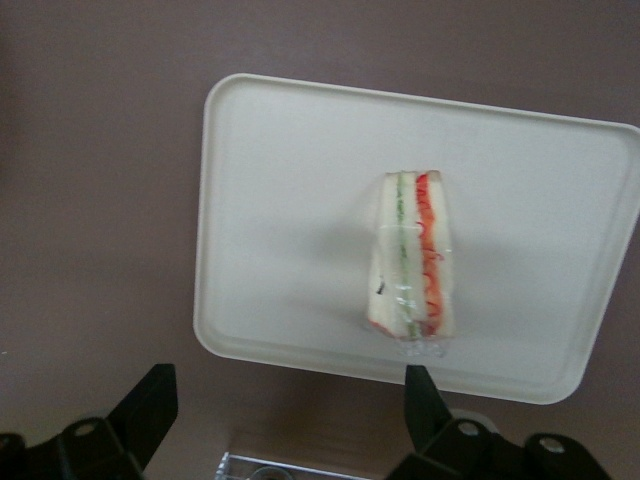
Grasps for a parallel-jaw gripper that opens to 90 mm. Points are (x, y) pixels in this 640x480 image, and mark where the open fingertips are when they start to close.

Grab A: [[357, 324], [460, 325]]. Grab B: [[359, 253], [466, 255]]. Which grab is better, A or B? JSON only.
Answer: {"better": "B", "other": "slips"}

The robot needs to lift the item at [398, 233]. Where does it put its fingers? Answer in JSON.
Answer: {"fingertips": [[363, 255], [461, 254]]}

